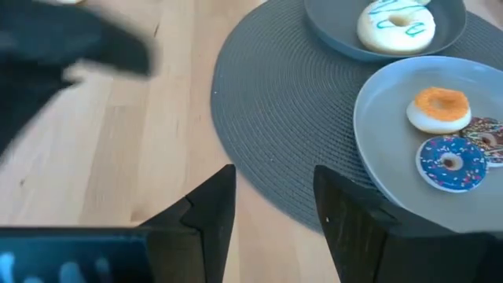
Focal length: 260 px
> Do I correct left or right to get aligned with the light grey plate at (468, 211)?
The light grey plate at (468, 211)? right.
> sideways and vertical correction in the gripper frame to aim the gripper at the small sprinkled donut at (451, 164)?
It's 155mm right and 36mm down.
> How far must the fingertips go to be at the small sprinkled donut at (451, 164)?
It's 185mm.
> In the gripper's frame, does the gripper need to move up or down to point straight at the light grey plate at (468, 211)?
Move the gripper down.
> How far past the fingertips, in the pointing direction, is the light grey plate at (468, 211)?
80mm forward.
